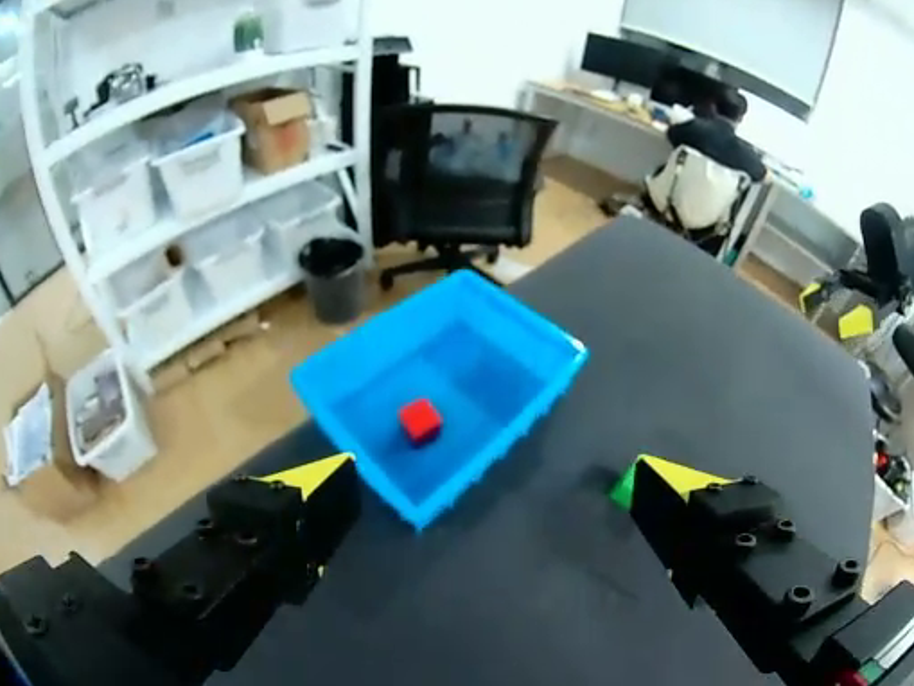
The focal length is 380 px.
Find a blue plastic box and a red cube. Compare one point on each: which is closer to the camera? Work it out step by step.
Blue plastic box: at (462, 347), depth ≈ 43.0 cm
Red cube: at (421, 421), depth ≈ 32.1 cm
Depths: 32.1 < 43.0
Answer: red cube
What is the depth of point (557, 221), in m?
2.200
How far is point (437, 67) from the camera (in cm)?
171.1
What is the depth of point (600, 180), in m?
2.896
